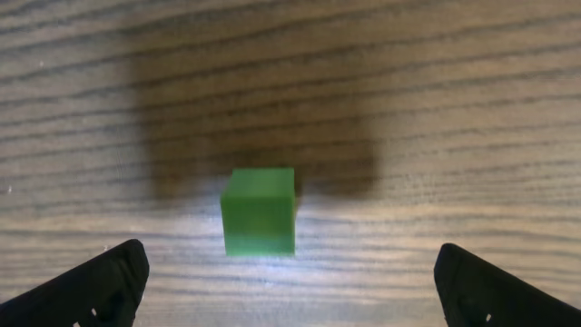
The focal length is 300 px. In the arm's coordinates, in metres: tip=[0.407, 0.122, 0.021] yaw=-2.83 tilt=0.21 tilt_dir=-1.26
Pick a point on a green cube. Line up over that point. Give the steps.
Green cube: pixel (260, 211)
Going straight down, the gripper lands at: (290, 242)
Offset right in the image ≈ -0.011 m
Offset up in the image ≈ 0.012 m
Image right, in the arm's axes = (cos(yaw), sin(yaw)) = (cos(-2.83), sin(-2.83)) = (-0.952, -0.307)
Image up, in the arm's axes = (-sin(yaw), cos(yaw)) = (0.307, -0.952)
Move = offset right · image right + offset up · image up = -0.011 · (-0.952, -0.307) + 0.012 · (0.307, -0.952) = (0.014, -0.008) m
New position = tip + move = (0.407, 0.122) + (0.014, -0.008) = (0.421, 0.114) m
Distance to move = √(0.014² + (-0.008)²) = 0.016 m
Lined up before the move (within 0.02 m)? 0.016 < 0.02, so yes
